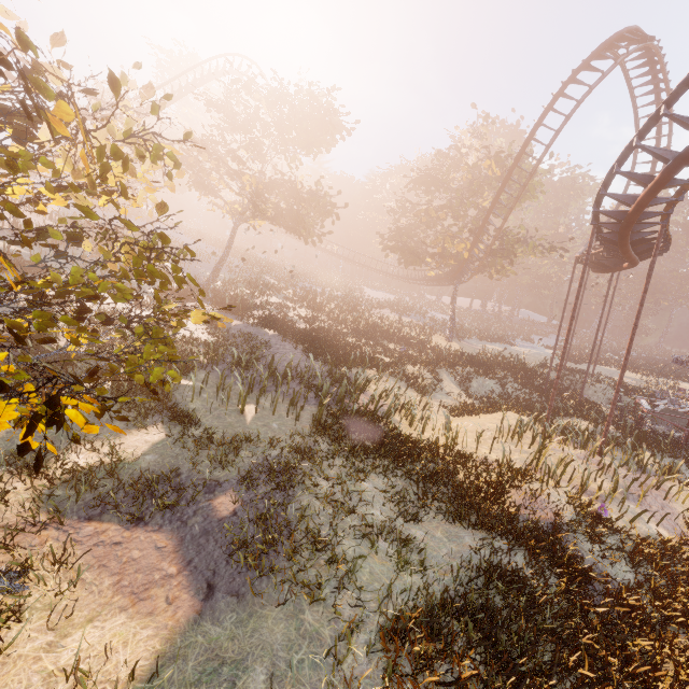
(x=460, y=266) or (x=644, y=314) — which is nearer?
(x=460, y=266)

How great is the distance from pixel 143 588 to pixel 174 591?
430mm

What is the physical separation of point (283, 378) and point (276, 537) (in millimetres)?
8307

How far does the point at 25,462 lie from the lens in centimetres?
662

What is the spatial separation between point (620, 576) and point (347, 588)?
294 inches

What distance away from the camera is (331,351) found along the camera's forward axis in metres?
19.7

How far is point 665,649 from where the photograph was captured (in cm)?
678

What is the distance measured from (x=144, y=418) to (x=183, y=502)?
125 inches

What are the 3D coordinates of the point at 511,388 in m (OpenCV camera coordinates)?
(11.24, 2.93, 23.14)

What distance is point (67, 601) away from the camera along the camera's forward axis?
4438mm

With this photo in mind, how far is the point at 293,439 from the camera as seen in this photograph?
364 inches

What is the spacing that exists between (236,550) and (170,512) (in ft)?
5.65

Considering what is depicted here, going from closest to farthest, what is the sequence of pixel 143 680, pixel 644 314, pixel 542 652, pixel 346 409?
pixel 143 680 → pixel 542 652 → pixel 346 409 → pixel 644 314

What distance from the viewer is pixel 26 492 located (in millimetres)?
6035

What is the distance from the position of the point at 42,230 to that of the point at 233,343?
12585 mm

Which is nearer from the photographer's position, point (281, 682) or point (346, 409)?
point (281, 682)

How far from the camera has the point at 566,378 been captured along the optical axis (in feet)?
93.0

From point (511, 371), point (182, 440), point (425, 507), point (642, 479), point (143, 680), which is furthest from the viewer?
point (511, 371)

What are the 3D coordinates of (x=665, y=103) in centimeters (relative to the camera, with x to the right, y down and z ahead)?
(853, -639, 915)

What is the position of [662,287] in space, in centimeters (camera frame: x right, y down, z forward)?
(5616, -998, 6081)

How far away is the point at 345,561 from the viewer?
596 centimetres

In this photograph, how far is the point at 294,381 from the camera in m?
13.9

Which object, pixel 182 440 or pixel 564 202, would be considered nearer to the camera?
pixel 182 440
